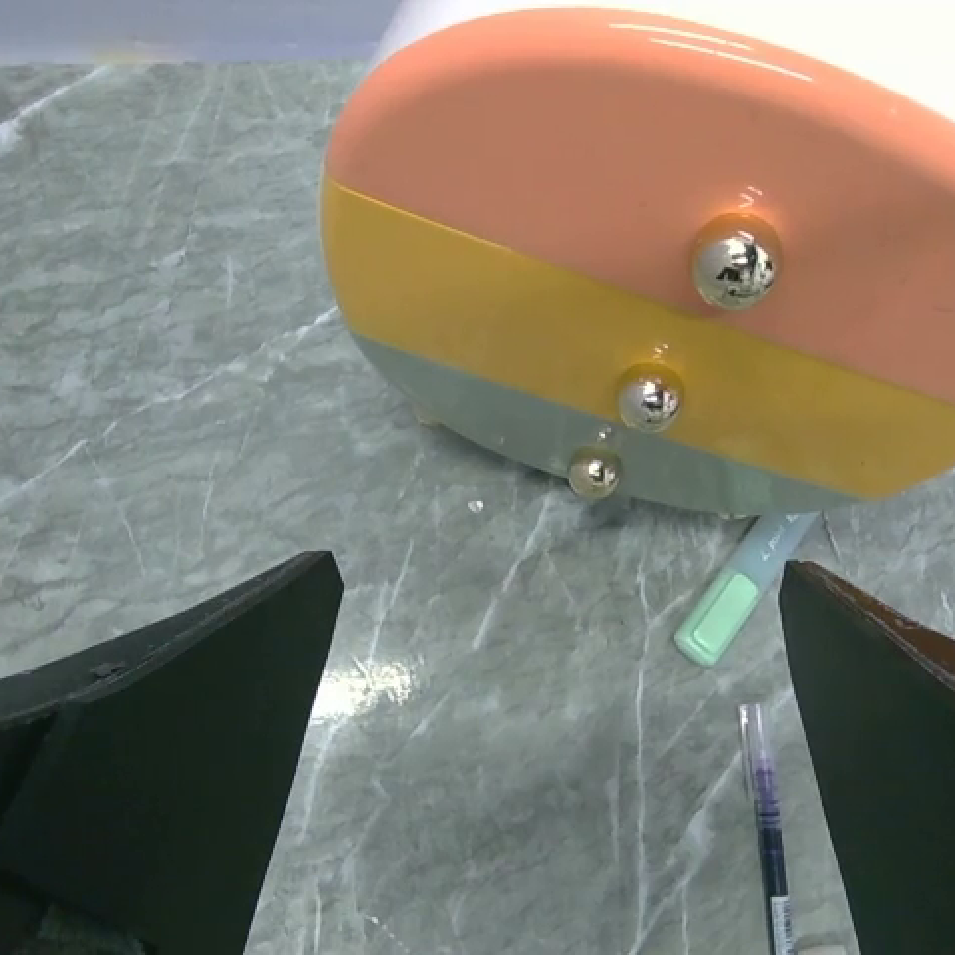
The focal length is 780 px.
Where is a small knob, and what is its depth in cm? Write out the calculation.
Location: (739, 249)
Endpoints: (736, 215), (736, 309)
Size in pixels = 309 - 215 = 94 px
True size ≈ 2.3 cm
Distance from the camera = focal length × true size / size in pixels = 780 × 2.3 / 94 = 19.1 cm
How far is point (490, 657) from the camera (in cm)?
35.4
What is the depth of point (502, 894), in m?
0.325
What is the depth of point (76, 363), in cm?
35.4
